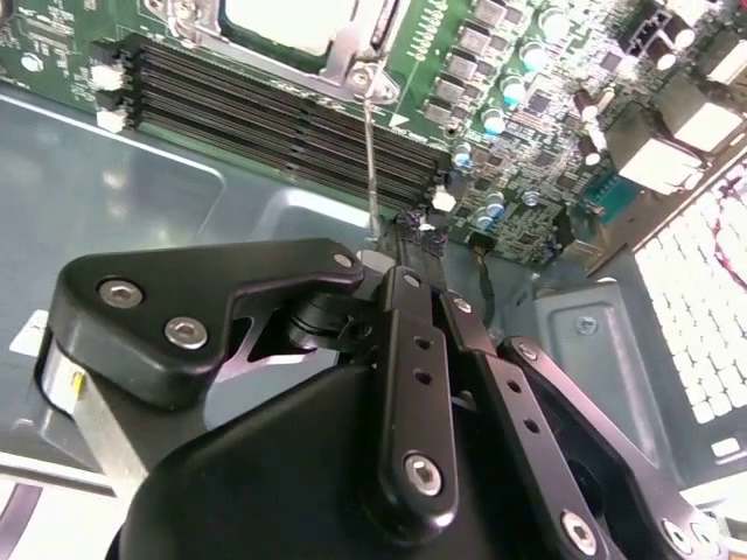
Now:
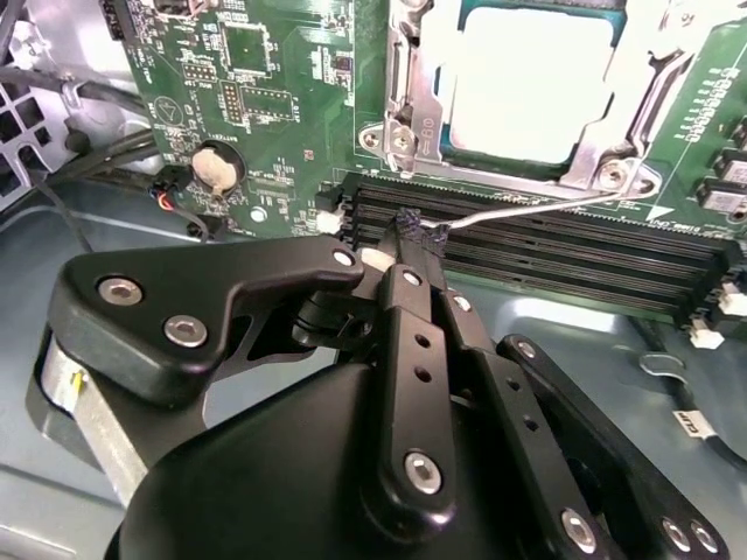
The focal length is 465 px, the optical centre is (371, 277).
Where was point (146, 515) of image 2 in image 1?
on the gripper
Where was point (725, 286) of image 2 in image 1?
[437, 186]
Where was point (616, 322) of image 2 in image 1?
[371, 219]
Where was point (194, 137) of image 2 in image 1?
out of view
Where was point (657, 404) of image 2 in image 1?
hidden
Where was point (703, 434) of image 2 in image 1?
hidden
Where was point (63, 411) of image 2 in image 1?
on the gripper
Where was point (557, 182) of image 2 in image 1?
[317, 76]
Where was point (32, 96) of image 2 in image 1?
out of view
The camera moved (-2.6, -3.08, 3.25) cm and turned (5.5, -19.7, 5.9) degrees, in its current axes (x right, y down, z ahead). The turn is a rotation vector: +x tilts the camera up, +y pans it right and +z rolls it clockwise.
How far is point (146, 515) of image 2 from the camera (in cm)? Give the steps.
Same point in image 1: it moves with the camera, so can't triangulate
Depth by eye ≈ 5.0 cm
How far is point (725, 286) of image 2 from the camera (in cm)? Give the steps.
Same point in image 1: (437, 186)
Lens distortion: small
Corrected for the turn = (437, 186) rotated by (-5.5, 19.7, -5.9) degrees = (604, 209)
Disparity in x = 604 - 725 = -121 px
Pixels from centre = 604 - 371 = 233 px
Depth = (focal length × move right - pixels from centre × move ahead) / disparity = (465 × (-2.6) - 233 × 3.25) / (-121) = (-1209 - 757.25) / (-121) = -1966.25 / (-121) = 16.2 cm
